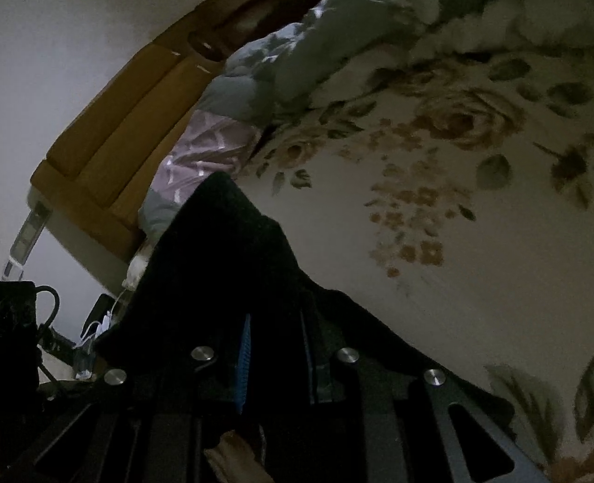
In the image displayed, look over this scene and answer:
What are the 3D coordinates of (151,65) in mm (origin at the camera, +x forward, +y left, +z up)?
(902, 581, 712)

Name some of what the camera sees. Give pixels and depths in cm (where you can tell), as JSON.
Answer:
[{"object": "wooden headboard", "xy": [126, 141], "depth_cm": 88.7}, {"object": "pants", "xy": [225, 244]}]

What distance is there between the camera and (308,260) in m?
0.358

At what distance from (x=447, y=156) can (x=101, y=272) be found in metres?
1.201

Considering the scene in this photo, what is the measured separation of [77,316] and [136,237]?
468 mm

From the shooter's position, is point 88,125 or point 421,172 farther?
point 88,125

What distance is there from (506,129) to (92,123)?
3.920 feet

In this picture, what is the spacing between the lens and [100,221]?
0.868 m

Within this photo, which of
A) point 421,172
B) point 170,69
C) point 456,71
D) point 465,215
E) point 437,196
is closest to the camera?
point 465,215

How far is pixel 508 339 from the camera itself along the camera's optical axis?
0.492 ft

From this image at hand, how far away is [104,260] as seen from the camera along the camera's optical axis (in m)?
0.964

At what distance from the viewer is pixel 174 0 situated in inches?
35.99

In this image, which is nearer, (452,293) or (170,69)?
(452,293)

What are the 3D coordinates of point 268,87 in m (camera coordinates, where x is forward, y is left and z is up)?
(0.720, 0.072, 0.428)

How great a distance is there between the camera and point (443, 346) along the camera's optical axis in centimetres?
18.2

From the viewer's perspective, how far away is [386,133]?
0.409m

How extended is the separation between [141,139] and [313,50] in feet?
2.379

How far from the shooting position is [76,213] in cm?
81.9
